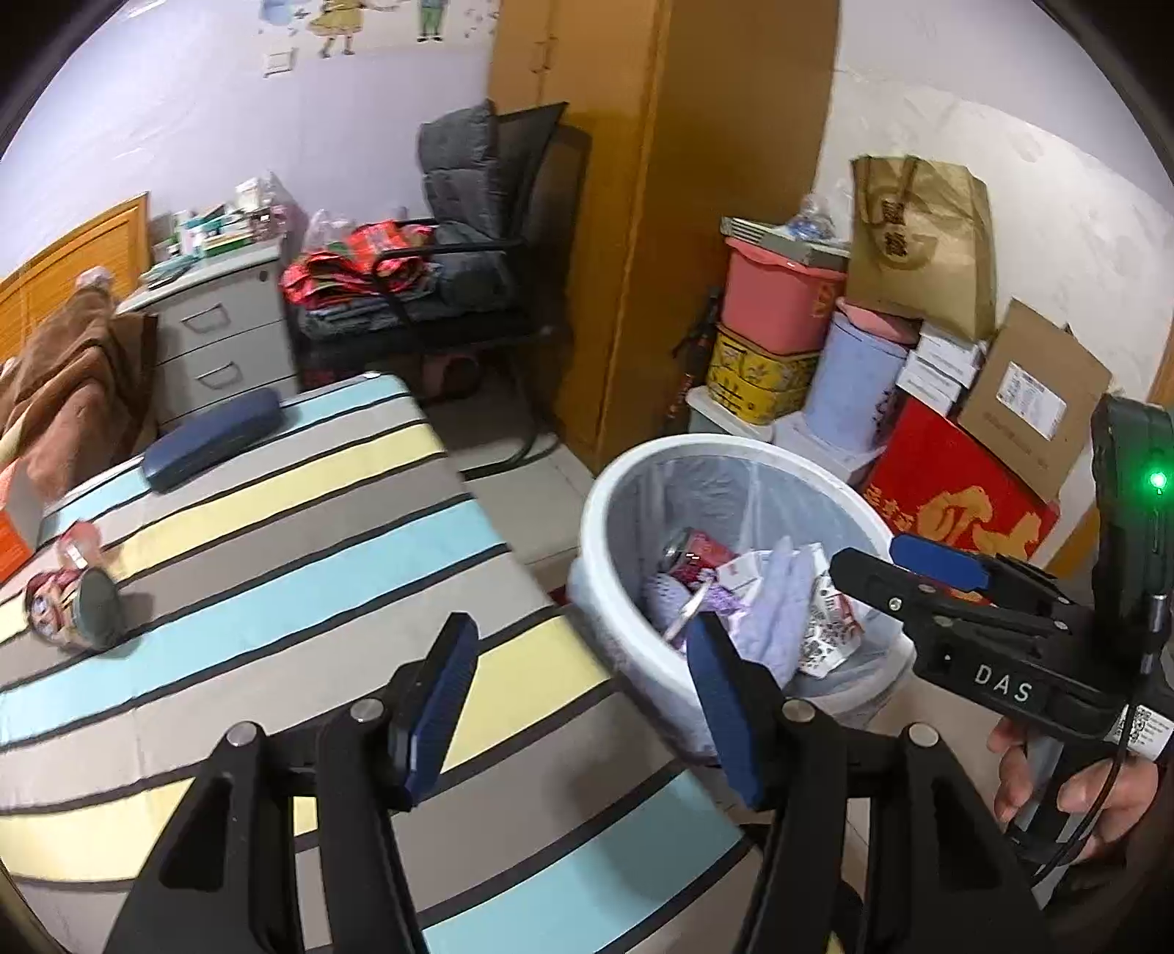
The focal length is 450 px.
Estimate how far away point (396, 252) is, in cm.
59.8
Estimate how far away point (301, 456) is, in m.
0.302
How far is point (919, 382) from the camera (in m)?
0.629
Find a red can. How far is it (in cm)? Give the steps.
Pixel: (695, 551)
Edges: (681, 582), (711, 537)
Apparent span = sqrt((711 - 681)^2 + (582 - 537)^2) = 54 px
Physical span: about 4.6 cm
Distance = focal length * physical span / apparent span = 450 * 4.6 / 54 = 38.3 cm
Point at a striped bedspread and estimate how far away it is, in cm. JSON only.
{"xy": [279, 584], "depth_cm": 21.9}
